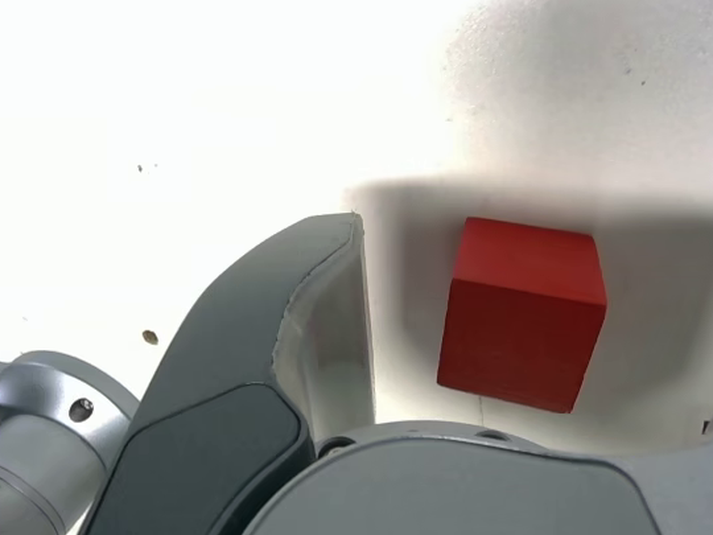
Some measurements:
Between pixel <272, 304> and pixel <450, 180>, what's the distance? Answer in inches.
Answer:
Around 3.7 inches, point to point.
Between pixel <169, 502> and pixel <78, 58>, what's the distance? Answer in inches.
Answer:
Around 6.8 inches, point to point.
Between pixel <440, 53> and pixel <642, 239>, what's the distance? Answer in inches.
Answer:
Around 3.3 inches, point to point.
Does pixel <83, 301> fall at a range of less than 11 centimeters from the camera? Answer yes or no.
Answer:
No
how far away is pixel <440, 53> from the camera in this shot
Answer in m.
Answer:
The depth is 0.146 meters.
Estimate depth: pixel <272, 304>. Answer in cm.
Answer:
Depth: 8.9 centimeters.
